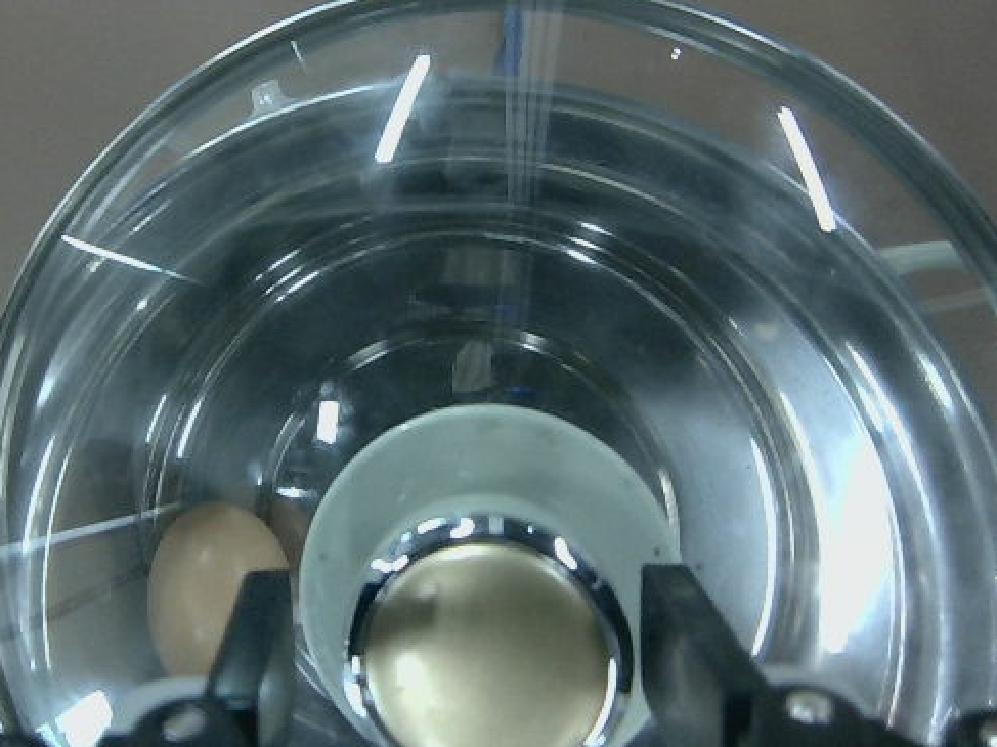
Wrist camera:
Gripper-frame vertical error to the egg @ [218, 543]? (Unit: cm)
You'd move 2.8 cm down.
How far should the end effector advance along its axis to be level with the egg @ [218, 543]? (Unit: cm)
Still 10.0 cm.
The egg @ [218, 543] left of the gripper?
yes
